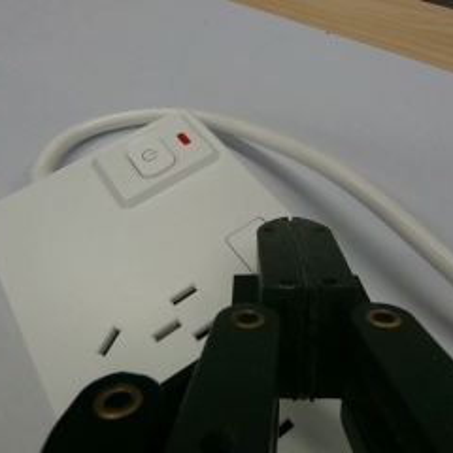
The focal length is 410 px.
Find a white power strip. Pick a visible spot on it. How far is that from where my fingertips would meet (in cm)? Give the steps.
Where the fingertips would meet: at (288, 250), depth ≈ 11.2 cm
White power strip: at (121, 240), depth ≈ 13.0 cm
Ahead = object depth - fingertip depth = 13.0 - 11.2 = 1.8 cm
Right of the fingertips ≈ -5.1 cm
Down from the fingertips ≈ -0.2 cm
Distance = √(ahead² + right² + down²) = √(1.8² + (-5.1)² + (-0.2)²) = 5.4 cm
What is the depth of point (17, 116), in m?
0.21
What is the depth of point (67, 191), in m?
0.14
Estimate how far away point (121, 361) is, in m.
0.11
